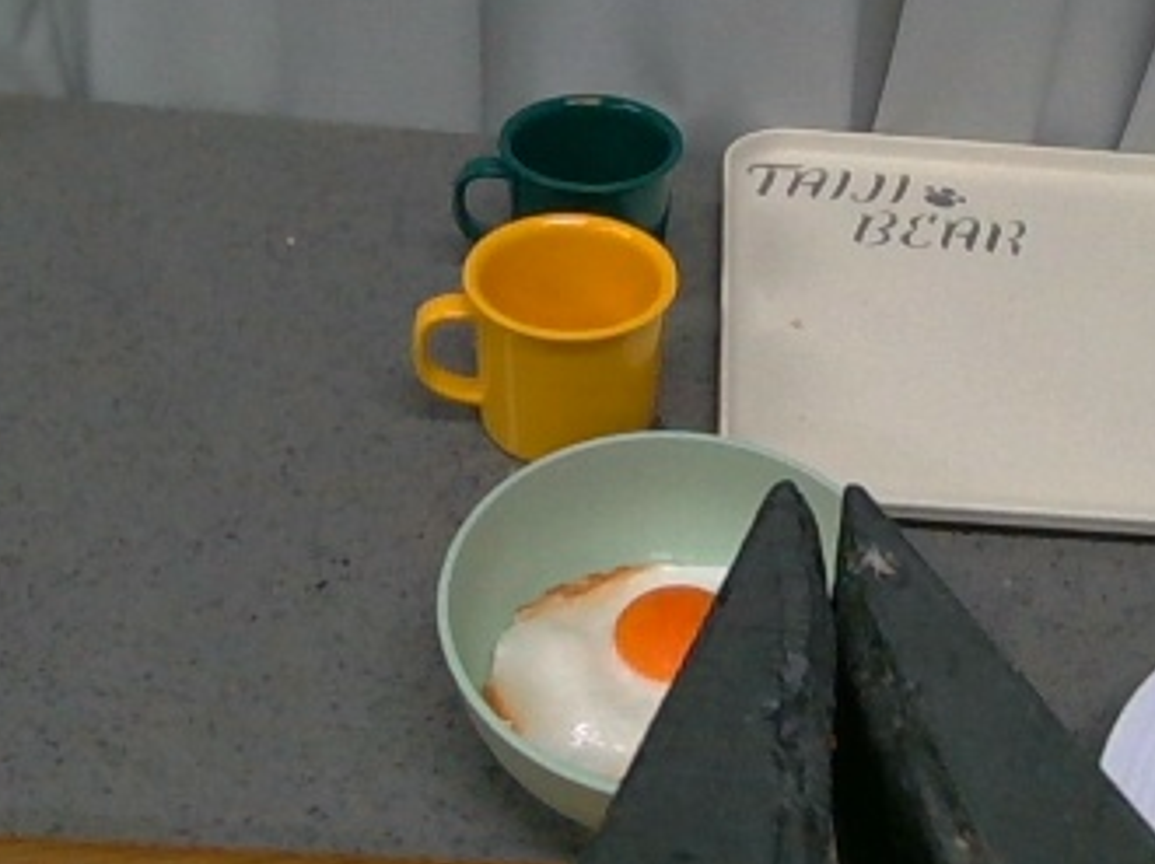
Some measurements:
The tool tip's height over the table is 0.272 m.
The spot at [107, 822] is 0.000 m above the table.
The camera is 0.343 m above the table.
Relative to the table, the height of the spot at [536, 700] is 0.030 m.
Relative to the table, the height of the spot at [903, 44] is 0.075 m.
